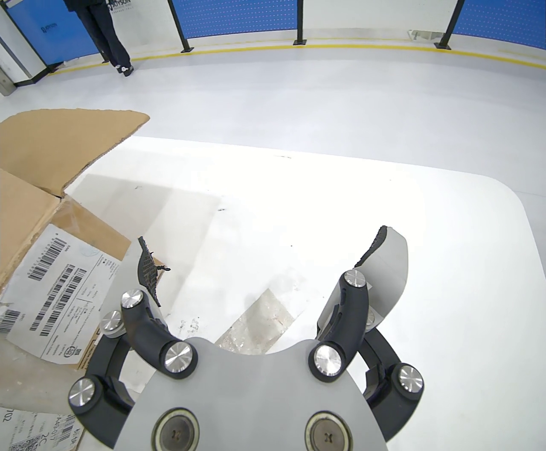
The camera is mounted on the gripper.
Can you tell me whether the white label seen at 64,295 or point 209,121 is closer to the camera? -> white label seen at 64,295
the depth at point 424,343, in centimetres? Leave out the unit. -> 19.9
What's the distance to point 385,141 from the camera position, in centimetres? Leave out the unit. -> 119.9
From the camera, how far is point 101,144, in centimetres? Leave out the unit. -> 18.0
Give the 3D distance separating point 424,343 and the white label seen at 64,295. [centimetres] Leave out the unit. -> 34.2
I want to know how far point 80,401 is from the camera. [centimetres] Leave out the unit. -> 6.1
